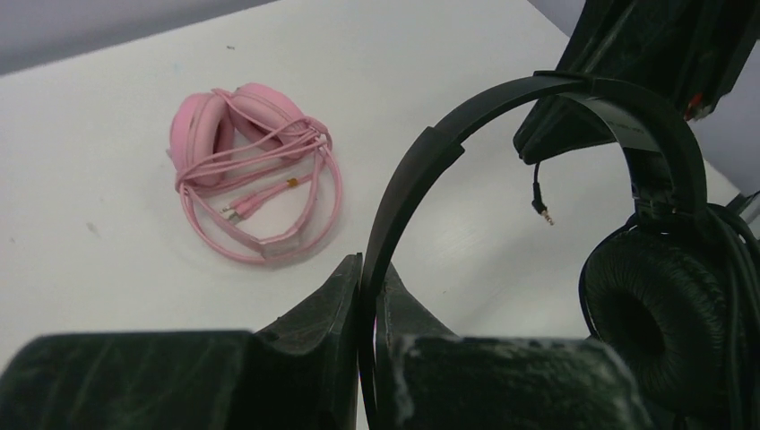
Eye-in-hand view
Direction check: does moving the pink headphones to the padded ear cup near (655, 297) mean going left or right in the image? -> Right
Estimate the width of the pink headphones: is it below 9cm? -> No
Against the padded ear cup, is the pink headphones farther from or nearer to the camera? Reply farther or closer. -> Farther
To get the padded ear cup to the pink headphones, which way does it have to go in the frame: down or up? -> Up
